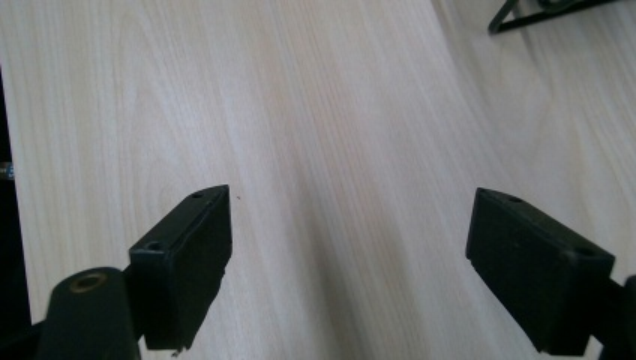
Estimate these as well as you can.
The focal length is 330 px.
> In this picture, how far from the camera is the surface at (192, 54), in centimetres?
roughly 16.3 centimetres
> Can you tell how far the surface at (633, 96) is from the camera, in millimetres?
roughly 149 millimetres
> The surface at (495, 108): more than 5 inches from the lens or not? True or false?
true
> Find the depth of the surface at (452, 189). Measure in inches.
roughly 5.7 inches
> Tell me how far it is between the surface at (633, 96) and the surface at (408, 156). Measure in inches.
roughly 4.2 inches
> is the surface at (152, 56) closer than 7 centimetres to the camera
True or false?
false
